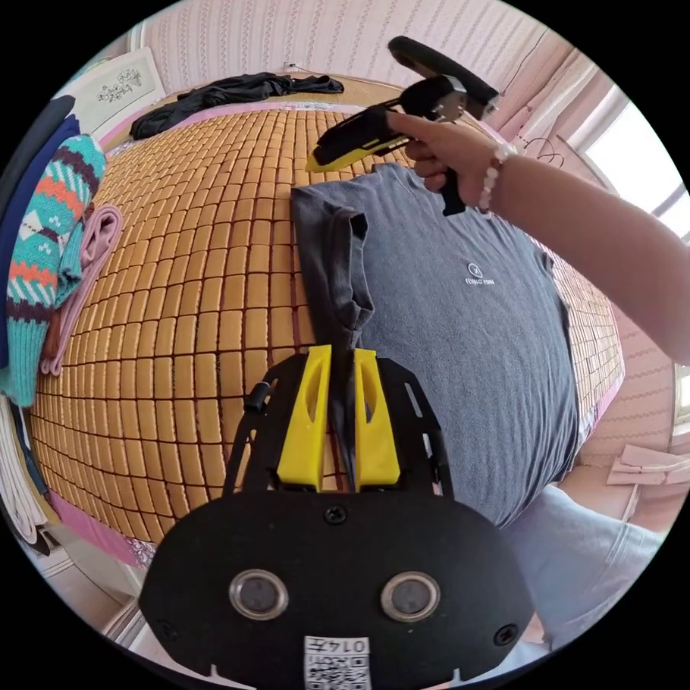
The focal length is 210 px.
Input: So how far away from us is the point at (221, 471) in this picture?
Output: 6.7 inches
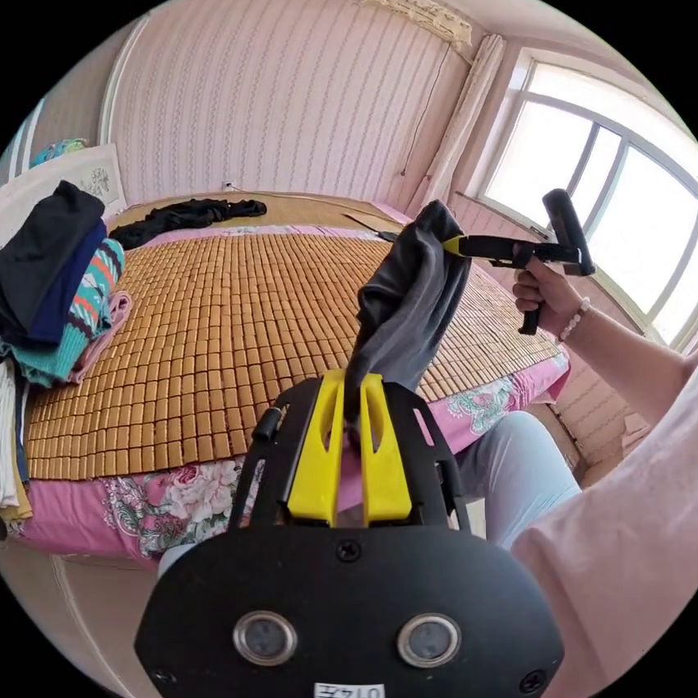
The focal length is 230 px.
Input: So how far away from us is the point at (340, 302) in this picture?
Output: 27.2 inches
